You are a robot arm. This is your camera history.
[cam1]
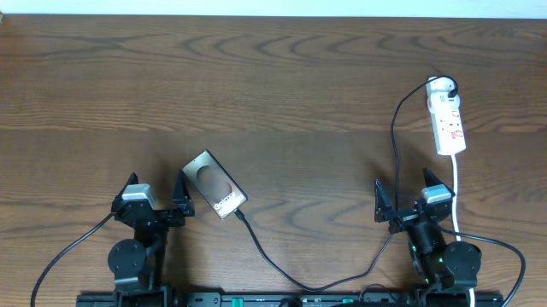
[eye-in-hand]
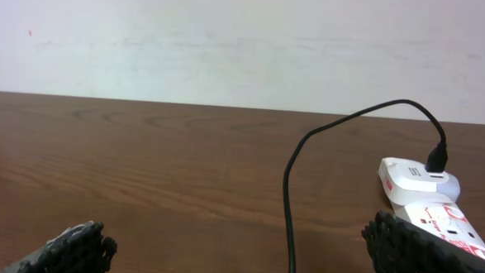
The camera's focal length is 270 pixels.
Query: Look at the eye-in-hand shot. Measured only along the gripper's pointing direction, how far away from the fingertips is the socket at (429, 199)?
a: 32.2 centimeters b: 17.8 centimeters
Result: b: 17.8 centimeters
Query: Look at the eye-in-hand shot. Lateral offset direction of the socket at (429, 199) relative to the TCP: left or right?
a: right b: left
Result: a: right
